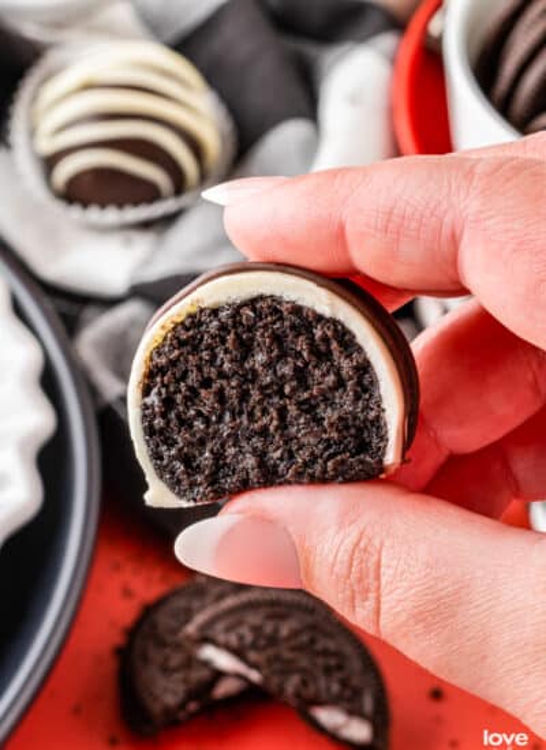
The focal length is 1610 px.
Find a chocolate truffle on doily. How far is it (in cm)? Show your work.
Pixel: (120, 131)
Edges: (14, 115), (232, 147)
Apparent span = √((232 - 14)² + (147 - 115)²) = 220 px
True span ≈ 4.1 cm
Distance = focal length · true span / apparent span = 1610 · 4.1 / 220 = 30.0 cm
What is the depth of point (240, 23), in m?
0.312
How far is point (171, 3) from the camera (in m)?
0.318
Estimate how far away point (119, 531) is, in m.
0.289
